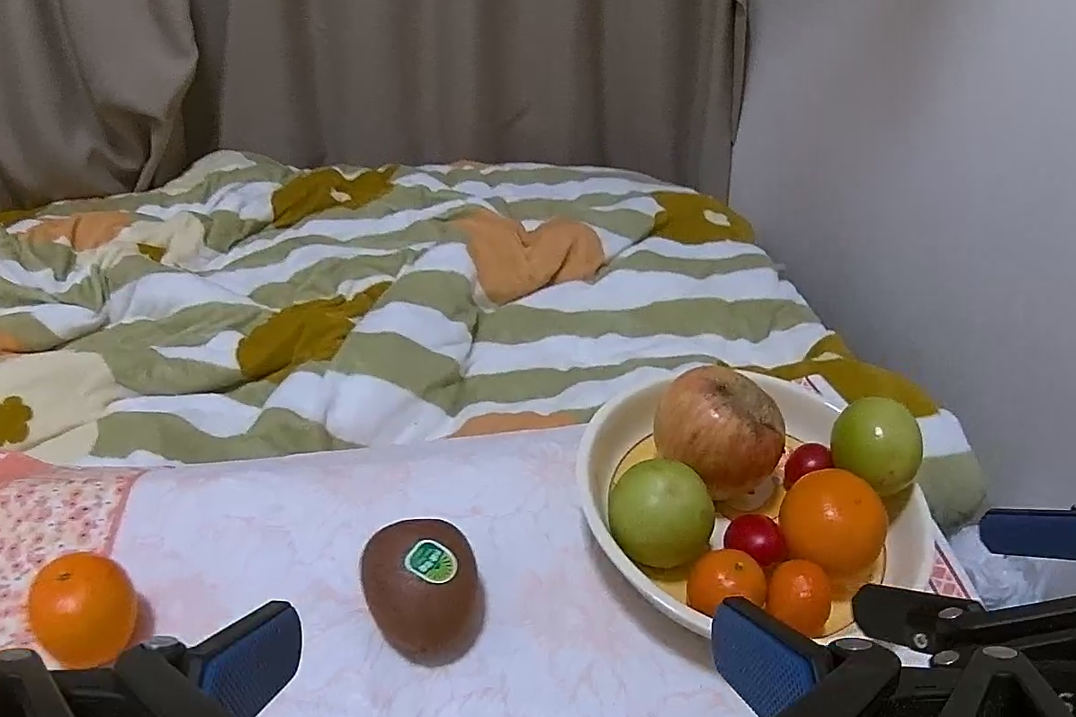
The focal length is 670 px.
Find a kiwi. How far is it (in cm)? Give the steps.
Location: (418, 565)
Edge pixels: (420, 519), (420, 658)
Size in pixels = 658 - 519 = 139 px
True size ≈ 6.2 cm
Depth = focal length × true size / size in pixels = 670 × 6.2 / 139 = 29.9 cm
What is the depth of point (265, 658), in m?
0.121
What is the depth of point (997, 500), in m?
0.716
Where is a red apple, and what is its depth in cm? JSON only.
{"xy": [758, 536], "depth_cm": 30.8}
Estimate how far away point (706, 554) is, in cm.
30.0
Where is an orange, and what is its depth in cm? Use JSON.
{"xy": [79, 597], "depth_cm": 25.3}
